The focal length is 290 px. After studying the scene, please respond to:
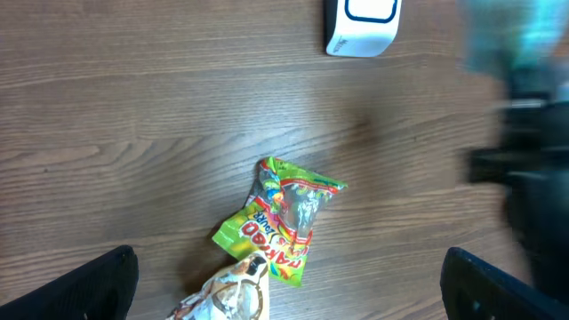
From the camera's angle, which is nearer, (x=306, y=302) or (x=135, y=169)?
(x=135, y=169)

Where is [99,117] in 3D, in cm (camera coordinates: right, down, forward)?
(-24.2, -5.6, 37.1)

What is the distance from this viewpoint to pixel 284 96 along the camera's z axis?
41.9 centimetres

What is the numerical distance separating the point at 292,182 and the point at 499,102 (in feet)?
1.316

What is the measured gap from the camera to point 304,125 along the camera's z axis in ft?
1.389

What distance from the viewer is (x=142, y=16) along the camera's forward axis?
0.386 meters

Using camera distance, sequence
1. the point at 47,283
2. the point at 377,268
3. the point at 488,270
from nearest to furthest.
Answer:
the point at 488,270
the point at 47,283
the point at 377,268

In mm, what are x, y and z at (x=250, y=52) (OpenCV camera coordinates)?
(-51, -156, 412)

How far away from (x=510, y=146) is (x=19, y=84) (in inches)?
20.38

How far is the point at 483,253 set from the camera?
18.64 inches

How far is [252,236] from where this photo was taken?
1.197ft

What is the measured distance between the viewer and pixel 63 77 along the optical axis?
1.196ft

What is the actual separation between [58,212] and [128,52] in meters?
0.224

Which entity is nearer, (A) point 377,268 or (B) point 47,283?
(B) point 47,283

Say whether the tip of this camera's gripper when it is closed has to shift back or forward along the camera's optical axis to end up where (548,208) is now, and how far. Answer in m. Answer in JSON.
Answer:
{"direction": "forward", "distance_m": 0.086}

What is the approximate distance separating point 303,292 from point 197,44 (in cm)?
38.0

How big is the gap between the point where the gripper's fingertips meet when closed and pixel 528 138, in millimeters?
192

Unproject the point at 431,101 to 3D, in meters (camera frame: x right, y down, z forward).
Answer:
(0.236, -0.096, 0.467)

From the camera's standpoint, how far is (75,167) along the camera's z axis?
0.363 metres

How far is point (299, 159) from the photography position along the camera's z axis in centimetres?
42.0

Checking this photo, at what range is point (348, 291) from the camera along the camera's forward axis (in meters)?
0.426

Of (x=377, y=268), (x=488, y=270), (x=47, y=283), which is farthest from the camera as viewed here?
(x=377, y=268)

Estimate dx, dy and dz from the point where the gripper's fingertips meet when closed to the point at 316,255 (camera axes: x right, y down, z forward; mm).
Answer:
(44, 103, 323)

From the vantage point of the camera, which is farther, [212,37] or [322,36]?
[322,36]

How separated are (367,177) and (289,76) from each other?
0.625ft

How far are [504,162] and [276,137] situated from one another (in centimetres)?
27.7

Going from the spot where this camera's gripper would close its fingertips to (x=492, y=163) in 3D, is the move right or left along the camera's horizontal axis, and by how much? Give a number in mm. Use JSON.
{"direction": "right", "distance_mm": 143}
